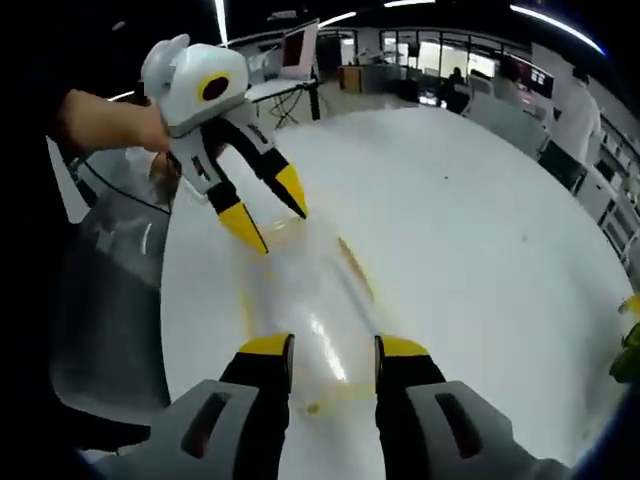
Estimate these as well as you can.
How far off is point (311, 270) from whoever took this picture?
0.276 m.
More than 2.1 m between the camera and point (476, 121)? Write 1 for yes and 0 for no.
0
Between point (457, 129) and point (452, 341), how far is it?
0.787 m.
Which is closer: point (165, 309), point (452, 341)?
Point (452, 341).
